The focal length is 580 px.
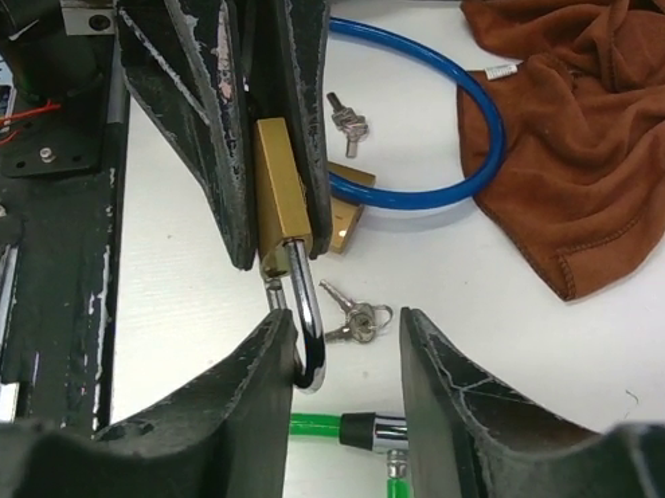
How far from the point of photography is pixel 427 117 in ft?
1.505

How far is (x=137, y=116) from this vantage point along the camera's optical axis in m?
0.468

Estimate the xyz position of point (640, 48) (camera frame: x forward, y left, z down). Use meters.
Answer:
(0.459, -0.249, -0.162)

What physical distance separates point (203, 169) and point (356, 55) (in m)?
0.367

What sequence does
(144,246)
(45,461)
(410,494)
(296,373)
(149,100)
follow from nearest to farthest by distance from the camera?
1. (45,461)
2. (296,373)
3. (149,100)
4. (410,494)
5. (144,246)

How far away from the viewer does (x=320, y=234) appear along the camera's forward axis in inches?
6.02

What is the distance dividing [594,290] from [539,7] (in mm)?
270

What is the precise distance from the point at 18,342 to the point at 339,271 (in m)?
0.204

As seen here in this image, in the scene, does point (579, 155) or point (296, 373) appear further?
point (579, 155)

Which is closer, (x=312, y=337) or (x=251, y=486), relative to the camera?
(x=251, y=486)

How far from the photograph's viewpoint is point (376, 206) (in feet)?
1.275

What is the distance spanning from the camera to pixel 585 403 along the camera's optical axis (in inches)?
13.16

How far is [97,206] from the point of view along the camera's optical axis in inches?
16.45

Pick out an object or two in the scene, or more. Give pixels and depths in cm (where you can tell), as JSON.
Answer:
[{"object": "padlock", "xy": [278, 192], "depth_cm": 13.9}, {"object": "blue cable", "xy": [433, 106]}, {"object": "brown cloth", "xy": [646, 106], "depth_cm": 42.1}]

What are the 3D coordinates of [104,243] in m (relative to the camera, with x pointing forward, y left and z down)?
(0.401, 0.155, -0.004)

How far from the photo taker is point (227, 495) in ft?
0.215

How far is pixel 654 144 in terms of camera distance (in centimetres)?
41.5
